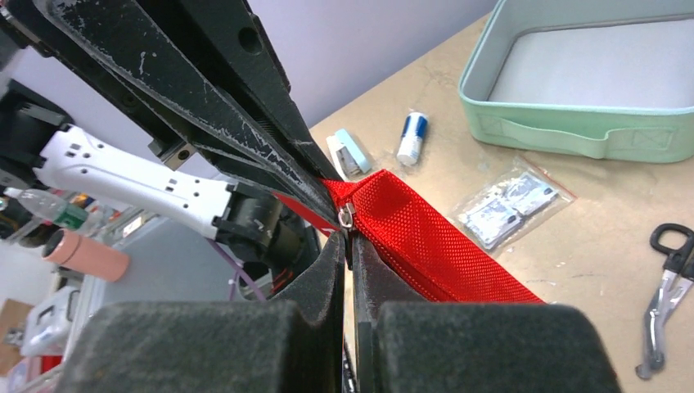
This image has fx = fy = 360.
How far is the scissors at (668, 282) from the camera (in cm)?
33.3
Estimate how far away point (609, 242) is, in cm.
35.8
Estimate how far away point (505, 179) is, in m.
0.441
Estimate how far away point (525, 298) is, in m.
0.157
